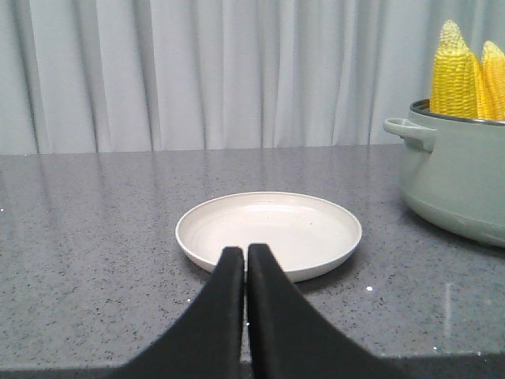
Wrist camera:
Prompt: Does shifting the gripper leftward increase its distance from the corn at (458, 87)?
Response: Yes.

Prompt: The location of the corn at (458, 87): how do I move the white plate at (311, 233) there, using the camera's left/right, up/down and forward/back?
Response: Right 15.5 cm, up 16.0 cm, back 1.7 cm.

